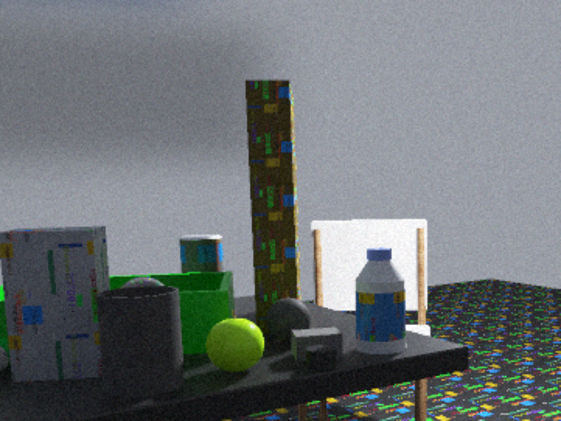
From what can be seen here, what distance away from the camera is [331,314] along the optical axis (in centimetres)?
109.1

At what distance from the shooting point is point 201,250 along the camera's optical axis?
3.736ft

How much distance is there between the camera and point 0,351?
0.82 m

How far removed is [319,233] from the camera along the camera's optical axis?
2623mm

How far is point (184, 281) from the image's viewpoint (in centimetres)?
105.9

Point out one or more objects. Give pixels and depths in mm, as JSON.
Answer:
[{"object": "mug", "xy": [140, 340], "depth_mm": 700}, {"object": "box", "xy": [53, 300], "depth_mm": 779}]

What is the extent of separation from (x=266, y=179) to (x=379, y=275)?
224mm

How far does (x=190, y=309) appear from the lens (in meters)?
0.87

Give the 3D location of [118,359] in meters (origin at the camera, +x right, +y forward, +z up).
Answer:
(-0.154, 0.703, -0.145)

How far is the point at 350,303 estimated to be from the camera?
2.62m

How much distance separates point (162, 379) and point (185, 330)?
0.16 m

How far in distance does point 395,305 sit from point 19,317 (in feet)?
1.33

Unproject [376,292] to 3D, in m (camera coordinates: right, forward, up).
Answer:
(0.112, 0.818, -0.096)

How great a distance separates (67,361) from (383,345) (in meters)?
0.34

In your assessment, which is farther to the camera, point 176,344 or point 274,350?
point 274,350

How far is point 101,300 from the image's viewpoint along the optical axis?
2.334 ft
